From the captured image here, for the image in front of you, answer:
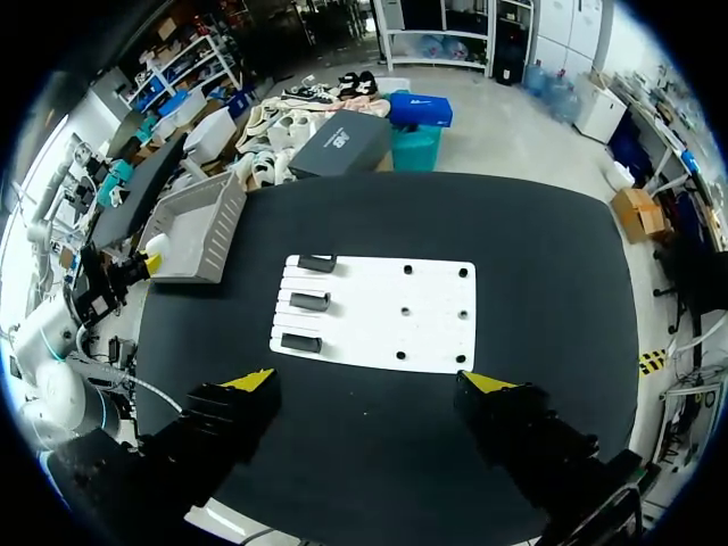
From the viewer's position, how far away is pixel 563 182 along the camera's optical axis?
116.4cm

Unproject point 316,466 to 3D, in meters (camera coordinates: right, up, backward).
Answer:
(-0.078, -0.272, -0.279)

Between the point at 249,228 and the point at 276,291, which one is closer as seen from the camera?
the point at 276,291

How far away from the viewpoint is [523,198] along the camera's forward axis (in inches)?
14.04

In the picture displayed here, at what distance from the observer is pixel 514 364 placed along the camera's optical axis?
28.0 centimetres

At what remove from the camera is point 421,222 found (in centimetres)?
37.3

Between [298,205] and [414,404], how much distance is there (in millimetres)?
398

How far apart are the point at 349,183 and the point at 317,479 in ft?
1.69

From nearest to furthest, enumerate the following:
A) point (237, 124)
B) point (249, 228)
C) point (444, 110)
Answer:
point (249, 228)
point (444, 110)
point (237, 124)

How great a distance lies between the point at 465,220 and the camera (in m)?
0.36

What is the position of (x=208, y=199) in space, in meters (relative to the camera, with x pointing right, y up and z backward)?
(-0.407, 0.219, -0.482)

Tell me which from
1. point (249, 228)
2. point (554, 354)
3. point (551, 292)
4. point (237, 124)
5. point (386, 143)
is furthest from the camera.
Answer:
point (237, 124)

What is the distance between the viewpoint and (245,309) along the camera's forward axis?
380 mm

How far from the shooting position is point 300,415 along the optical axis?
309mm

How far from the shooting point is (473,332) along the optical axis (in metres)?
0.30

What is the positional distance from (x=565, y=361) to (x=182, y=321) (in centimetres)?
72.1

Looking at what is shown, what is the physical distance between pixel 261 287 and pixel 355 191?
241 mm

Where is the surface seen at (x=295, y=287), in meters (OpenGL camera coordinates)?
(-0.116, -0.002, -0.366)

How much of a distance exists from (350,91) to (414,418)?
130.2cm

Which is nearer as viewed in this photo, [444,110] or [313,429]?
[313,429]

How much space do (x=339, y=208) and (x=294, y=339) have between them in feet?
0.78

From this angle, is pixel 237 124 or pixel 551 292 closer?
pixel 551 292

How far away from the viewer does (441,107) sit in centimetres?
96.1
